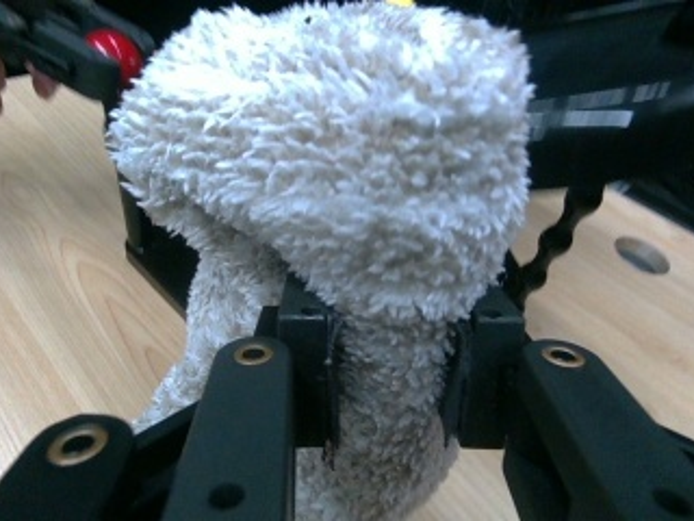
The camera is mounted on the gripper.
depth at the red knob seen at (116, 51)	9 in
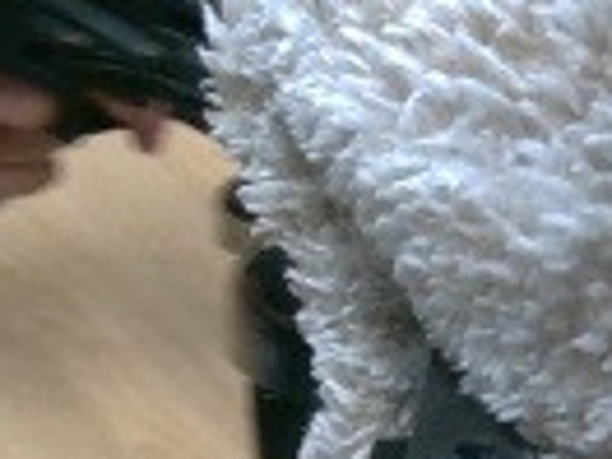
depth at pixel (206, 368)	18 in
